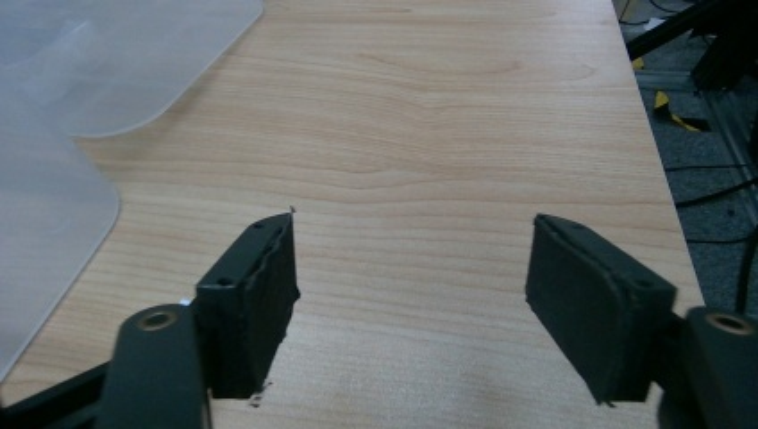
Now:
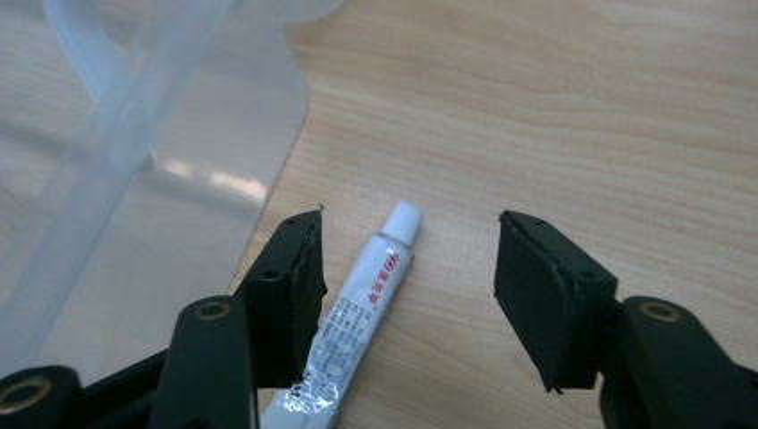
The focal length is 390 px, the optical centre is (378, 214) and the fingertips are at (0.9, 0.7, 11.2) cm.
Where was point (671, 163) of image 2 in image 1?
[500, 222]
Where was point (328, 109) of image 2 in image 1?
[139, 216]
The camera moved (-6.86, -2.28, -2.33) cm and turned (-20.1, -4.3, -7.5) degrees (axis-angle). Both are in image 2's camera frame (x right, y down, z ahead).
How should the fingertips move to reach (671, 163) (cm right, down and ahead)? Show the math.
Same point in image 1: (500, 222)
Lens distortion: small
Without the rotation = (500, 222) rotated by (20.1, 4.3, 7.5) degrees = (547, 99)
Disparity in x = 547 - 671 = -124 px
Pixels from centre = 547 - 378 = 169 px
Depth = (focal length · move right - pixels from centre · move ahead) / disparity = (390 · (-6.86) - 169 · (-2.33)) / (-124) = (-2675.4 - (-393.77)) / (-124) = -2281.63 / (-124) = 18.4 cm
Right of the camera ≈ 14.0 cm
Down from the camera ≈ -2.4 cm
From the fingertips = (right, down, depth) - fingertips = (14.0, -2.4, 18.4) - (0.9, 0.7, 11.2) = (13.1, -3.1, 7.2) cm
Would closing now pinch that exact spot? no
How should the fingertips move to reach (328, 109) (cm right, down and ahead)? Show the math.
Same point in image 1: (139, 216)
Lens distortion: small
Without the rotation = (139, 216) rotated by (20.1, 4.3, 7.5) degrees = (173, 45)
Disparity in x = 173 - 328 = -155 px
Pixels from centre = 173 - 378 = -205 px
Depth = (focal length · move right - pixels from centre · move ahead) / disparity = (390 · (-6.86) - (-205) · (-2.33)) / (-155) = (-2675.4 - 477.65) / (-155) = -3153.05 / (-155) = 20.3 cm
Right of the camera = (x - centre x) · depth / focal length = (328 - 378) · 20.3 / 390 = -2.6 cm
Down from the camera = (y - centre y) · depth / focal length = (109 - 214) · 20.3 / 390 = -5.5 cm
From the fingertips = (right, down, depth) - fingertips = (-2.6, -5.5, 20.3) - (0.9, 0.7, 11.2) = (-3.5, -6.2, 9.1) cm
Would closing now pinch that exact spot? no
